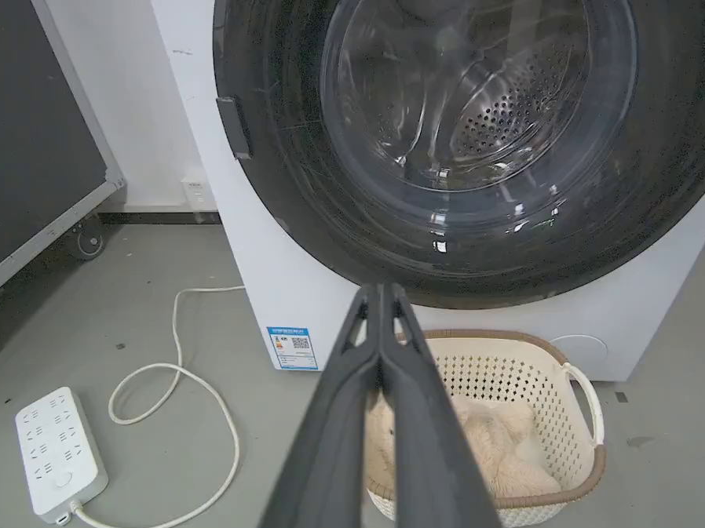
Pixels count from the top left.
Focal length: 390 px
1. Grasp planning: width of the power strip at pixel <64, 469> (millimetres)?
roughly 111 millimetres
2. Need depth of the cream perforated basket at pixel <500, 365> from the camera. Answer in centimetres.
Looks like 59.5 centimetres.
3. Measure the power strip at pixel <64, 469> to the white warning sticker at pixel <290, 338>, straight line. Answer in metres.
Close to 0.396 metres.
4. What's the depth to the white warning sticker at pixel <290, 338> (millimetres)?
That's 631 millimetres.
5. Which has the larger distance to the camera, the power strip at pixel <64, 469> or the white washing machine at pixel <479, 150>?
That would be the power strip.
